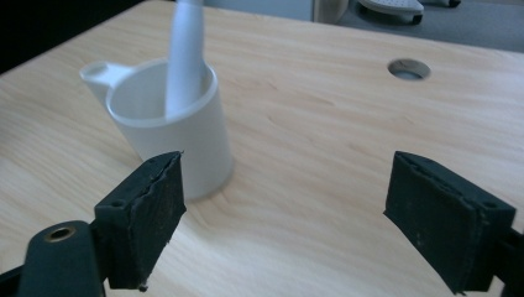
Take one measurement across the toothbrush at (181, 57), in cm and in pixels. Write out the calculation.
Physical span ≈ 2.4 cm
Edges: (169, 57), (203, 59)
Span in the image = sqrt((203 - 169)^2 + (59 - 57)^2) = 34 px
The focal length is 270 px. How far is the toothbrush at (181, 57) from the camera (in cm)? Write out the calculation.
Distance = focal length * physical span / span in the image = 270 * 2.4 / 34 = 19.1 cm
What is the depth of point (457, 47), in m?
0.36
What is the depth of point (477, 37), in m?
1.42
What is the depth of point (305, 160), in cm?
25.5
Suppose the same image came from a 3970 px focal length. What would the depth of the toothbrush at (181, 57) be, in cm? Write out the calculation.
Distance = focal length * physical span / span in the image = 3970 * 2.4 / 34 = 280.2 cm
